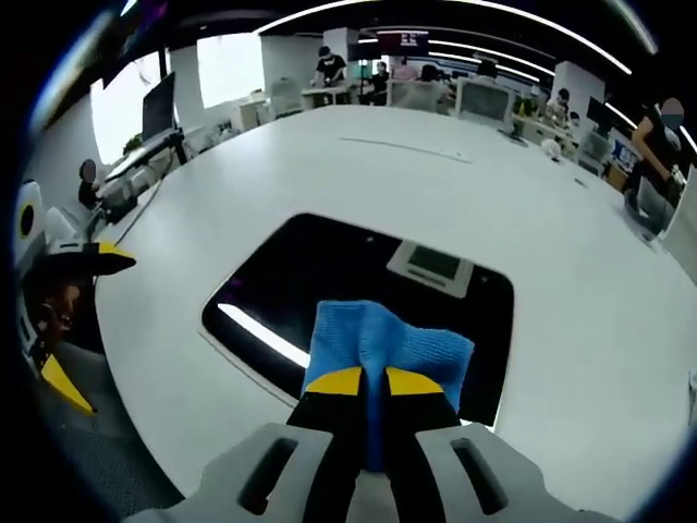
the point at (x=410, y=112) depth value:
30.5 inches
the point at (x=509, y=372) depth value:
4.9 inches
the point at (x=276, y=224) distance from viewpoint:
9.4 inches
depth of the point at (x=418, y=393):
3.2 inches
